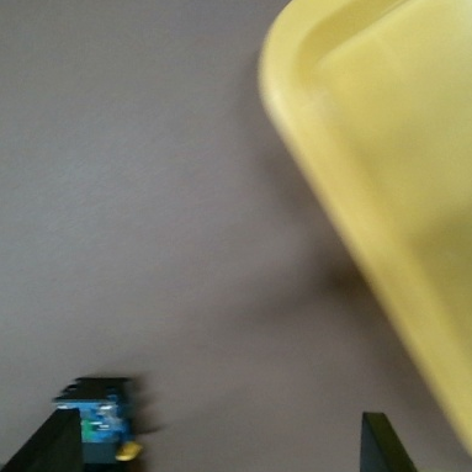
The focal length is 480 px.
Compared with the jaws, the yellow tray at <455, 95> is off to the right.
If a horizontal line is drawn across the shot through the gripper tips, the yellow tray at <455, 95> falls above it.
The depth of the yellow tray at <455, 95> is 23.4 centimeters.
